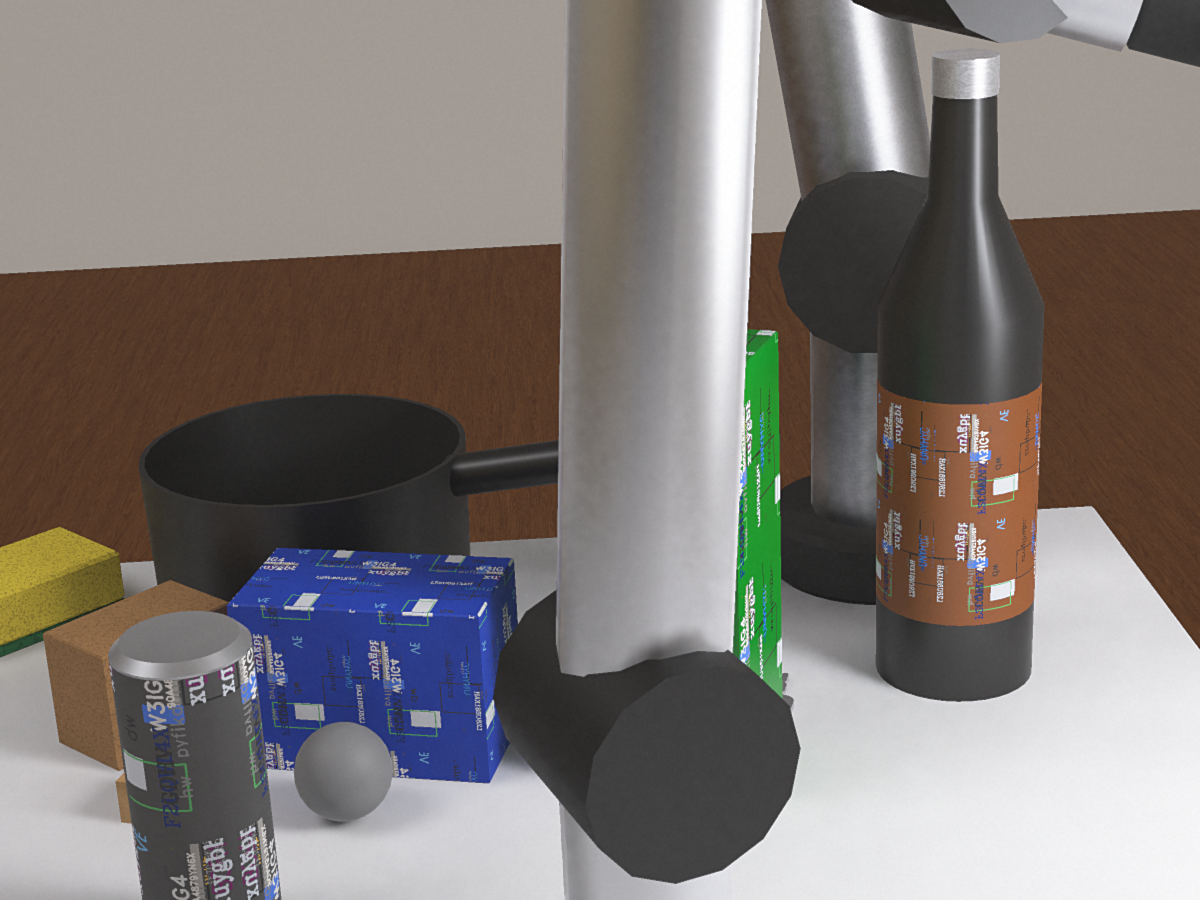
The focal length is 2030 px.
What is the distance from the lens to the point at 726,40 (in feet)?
1.875

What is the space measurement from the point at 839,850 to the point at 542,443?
0.914 feet

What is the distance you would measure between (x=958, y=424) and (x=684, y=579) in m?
0.331

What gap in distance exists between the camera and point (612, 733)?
613mm

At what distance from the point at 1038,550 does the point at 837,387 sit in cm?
16.4

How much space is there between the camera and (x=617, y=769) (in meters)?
0.617

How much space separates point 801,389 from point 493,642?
3456mm

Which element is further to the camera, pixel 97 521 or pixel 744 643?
pixel 97 521

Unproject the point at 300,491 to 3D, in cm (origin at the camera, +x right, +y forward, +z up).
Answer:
(-17.1, 115.4, -2.4)

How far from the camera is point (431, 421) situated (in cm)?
111.2

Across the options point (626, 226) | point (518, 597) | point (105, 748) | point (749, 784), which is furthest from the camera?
point (518, 597)

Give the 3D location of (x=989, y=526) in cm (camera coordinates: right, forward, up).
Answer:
(18.0, 93.5, -3.5)

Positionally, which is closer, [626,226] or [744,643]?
[626,226]

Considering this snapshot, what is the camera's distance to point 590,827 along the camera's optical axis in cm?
62.3

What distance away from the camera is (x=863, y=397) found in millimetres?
1055

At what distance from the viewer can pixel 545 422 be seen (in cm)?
419.6

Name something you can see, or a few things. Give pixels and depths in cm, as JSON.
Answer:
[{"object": "ball", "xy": [343, 771], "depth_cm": 86.3}, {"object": "bottle", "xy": [958, 417], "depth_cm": 91.6}]

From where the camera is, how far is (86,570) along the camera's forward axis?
1.083 m
